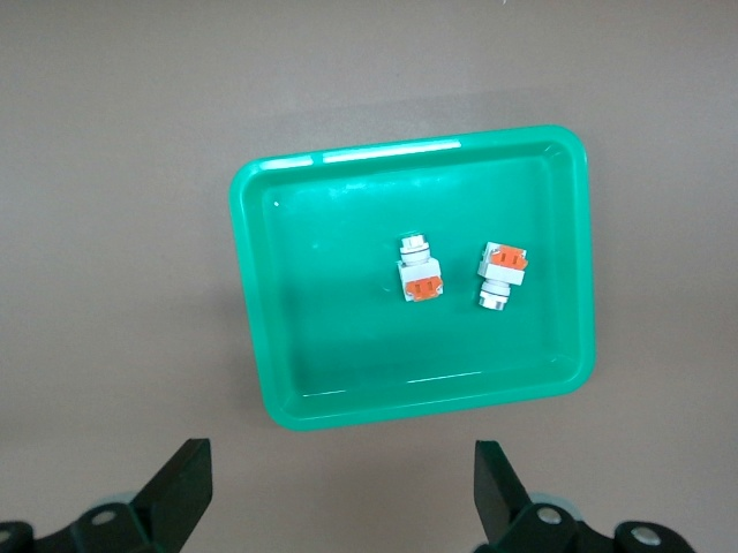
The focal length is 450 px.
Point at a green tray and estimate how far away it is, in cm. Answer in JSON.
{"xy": [300, 369], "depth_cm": 45.6}
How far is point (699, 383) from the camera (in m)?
0.486
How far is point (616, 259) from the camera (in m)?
0.460
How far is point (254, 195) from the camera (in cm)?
41.0
